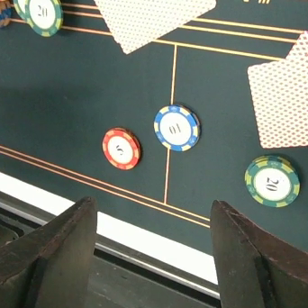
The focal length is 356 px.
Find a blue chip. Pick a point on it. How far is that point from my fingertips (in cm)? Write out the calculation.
Where the fingertips would meet: pixel (153, 205), depth ≈ 14.9 cm
Blue chip: pixel (175, 127), depth ≈ 29.4 cm
Forward = object depth - fingertip depth = 29.4 - 14.9 = 14.5 cm
Right of the fingertips ≈ 1.6 cm
Down from the fingertips ≈ -4.6 cm
Straight-line distance = √(forward² + right² + down²) = √(14.5² + 1.6² + (-4.6)²) = 15.3 cm
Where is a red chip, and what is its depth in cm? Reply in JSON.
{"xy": [121, 148], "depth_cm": 33.1}
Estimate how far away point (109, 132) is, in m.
0.331
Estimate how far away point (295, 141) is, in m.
0.258
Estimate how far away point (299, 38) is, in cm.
22.9
